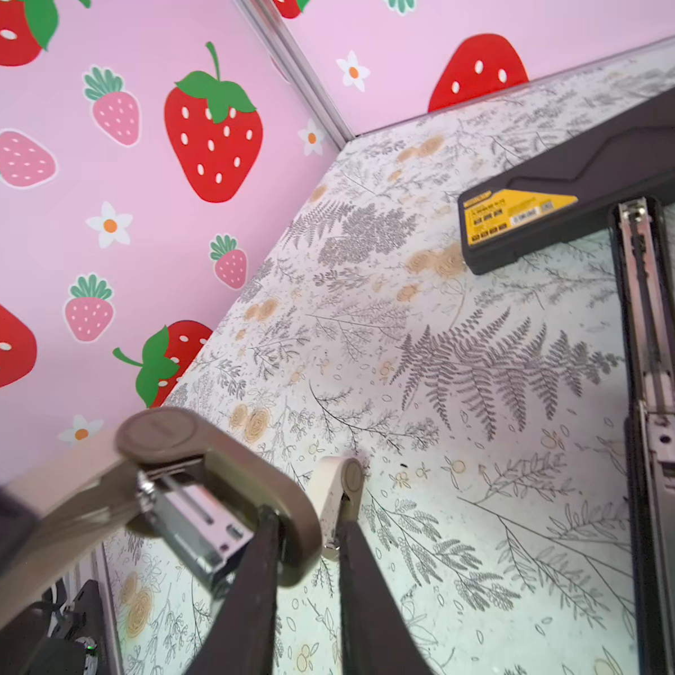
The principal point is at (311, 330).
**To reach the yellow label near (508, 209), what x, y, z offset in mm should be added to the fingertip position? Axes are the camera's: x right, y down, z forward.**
(168, -143, 223)

